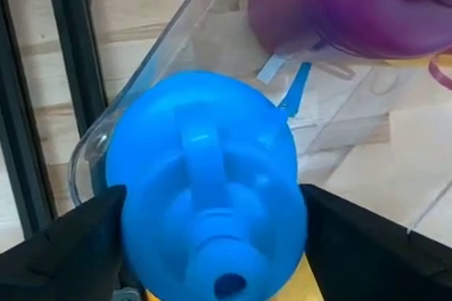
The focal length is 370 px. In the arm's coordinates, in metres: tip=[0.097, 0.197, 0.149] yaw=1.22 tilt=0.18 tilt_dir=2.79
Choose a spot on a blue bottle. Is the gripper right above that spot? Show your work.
Blue bottle: pixel (205, 187)
Spot straight below the gripper: (214, 197)
Offset right in the picture ≈ -0.004 m
Offset up in the picture ≈ 0.012 m
Picture right, in the arm's axes = (cos(yaw), sin(yaw)) = (cos(1.22), sin(1.22)) = (0.344, 0.939)
Picture up, in the arm's axes = (-sin(yaw), cos(yaw)) = (-0.939, 0.344)
Move = offset right · picture right + offset up · picture up = -0.004 · (0.344, 0.939) + 0.012 · (-0.939, 0.344) = (-0.013, 0.000) m
New position = tip + move = (0.097, 0.197) + (-0.013, 0.000) = (0.084, 0.197) m
Length of the move = √((-0.013)² + 0.000²) = 0.013 m
Lined up (within 0.02 m)? 0.013 < 0.02, so yes
